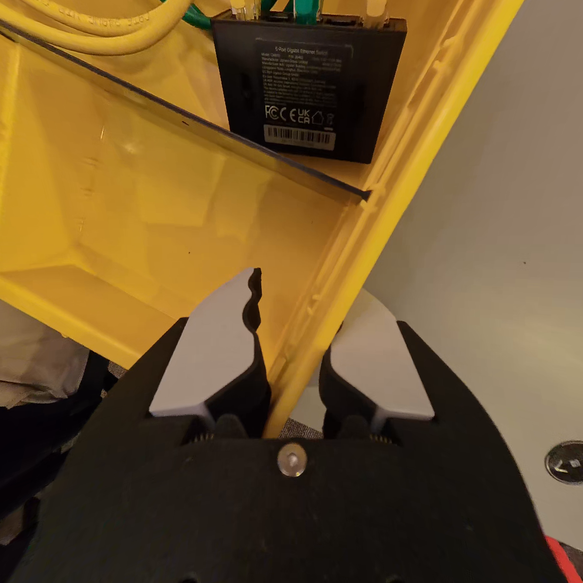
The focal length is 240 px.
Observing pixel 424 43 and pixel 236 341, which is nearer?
pixel 236 341

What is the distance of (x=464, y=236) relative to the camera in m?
0.155

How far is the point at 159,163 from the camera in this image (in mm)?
170

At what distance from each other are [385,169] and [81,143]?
7.83 inches

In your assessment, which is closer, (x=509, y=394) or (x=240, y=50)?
(x=240, y=50)

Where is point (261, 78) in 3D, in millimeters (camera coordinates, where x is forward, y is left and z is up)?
(112, 14, 97)

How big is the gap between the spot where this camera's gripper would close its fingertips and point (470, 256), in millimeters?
116

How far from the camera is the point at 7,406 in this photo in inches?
12.17

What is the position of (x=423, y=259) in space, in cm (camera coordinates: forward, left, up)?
(16.2, -8.8, 2.1)

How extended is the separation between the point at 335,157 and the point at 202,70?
103 millimetres

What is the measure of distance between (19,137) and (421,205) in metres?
0.242

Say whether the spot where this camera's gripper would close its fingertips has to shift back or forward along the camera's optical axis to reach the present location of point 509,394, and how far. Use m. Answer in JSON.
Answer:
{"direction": "forward", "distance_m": 0.026}

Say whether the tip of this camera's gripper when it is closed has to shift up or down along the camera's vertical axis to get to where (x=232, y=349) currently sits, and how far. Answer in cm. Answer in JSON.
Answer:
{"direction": "down", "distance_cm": 2.9}

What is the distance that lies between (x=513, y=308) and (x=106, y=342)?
0.261m

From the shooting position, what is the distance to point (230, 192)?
16.6 centimetres

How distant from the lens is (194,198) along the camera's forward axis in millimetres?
171

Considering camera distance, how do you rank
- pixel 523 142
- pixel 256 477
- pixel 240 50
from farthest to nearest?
pixel 523 142 → pixel 240 50 → pixel 256 477

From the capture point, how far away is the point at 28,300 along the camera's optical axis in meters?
0.157

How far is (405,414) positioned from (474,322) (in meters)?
0.139

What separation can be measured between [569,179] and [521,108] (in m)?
0.049

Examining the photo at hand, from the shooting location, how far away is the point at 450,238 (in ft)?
0.515

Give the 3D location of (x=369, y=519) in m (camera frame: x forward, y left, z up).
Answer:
(0.042, -0.013, -0.039)

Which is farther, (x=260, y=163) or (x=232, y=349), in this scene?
(x=260, y=163)

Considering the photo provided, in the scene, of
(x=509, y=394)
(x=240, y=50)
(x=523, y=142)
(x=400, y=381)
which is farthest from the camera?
(x=509, y=394)

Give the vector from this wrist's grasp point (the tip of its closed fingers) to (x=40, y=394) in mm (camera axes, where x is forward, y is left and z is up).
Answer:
(209, 362, -159)

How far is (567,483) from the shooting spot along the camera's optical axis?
174 millimetres

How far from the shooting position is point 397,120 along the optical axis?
0.120 meters
